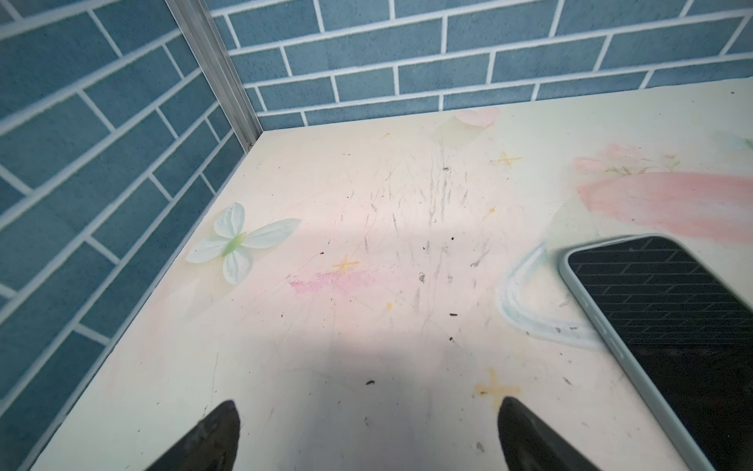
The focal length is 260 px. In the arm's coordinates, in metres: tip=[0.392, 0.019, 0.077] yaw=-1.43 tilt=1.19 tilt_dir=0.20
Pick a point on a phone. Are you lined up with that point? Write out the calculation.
Phone: pixel (673, 322)
Spot straight below the gripper: (381, 445)
Error right in the image: about 0.166 m
Error up in the image: about 0.047 m
Image right, in the arm's axes = (cos(yaw), sin(yaw)) = (cos(-1.43), sin(-1.43)) = (0.140, -0.990)
Image up, in the arm's axes = (-sin(yaw), cos(yaw)) = (0.990, 0.140)
Move = error right * image right + error up * image up = 0.166 * (0.140, -0.990) + 0.047 * (0.990, 0.140) = (0.070, -0.158) m
Target = tip + move = (0.392, 0.019) + (0.070, -0.158) = (0.462, -0.139) m
Length of the move = sqrt(0.070^2 + (-0.158)^2) = 0.173 m
Lined up (within 0.02 m)? 0.173 >= 0.02, so no
